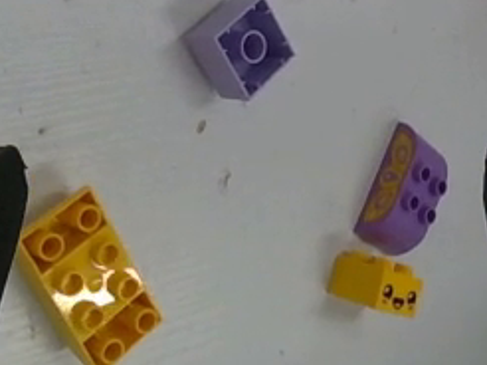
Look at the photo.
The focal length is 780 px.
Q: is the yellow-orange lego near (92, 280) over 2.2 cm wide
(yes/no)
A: Yes
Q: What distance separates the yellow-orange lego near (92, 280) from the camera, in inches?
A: 10.8 in
